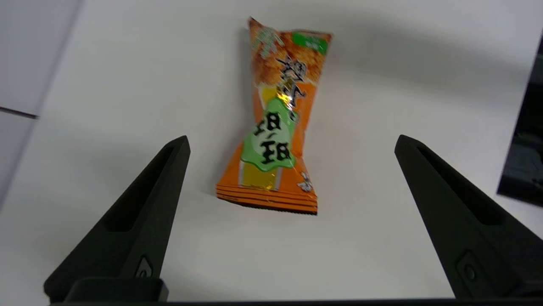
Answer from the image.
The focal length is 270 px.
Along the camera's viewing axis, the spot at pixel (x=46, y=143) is 378 mm out.
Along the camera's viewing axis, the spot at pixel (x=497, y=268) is 66 mm out.
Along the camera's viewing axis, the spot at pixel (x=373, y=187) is 312 mm out.
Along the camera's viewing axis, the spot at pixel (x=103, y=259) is 65 mm out.
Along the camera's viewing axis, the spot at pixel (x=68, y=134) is 375 mm out.
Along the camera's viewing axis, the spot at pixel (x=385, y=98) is 319 mm out.
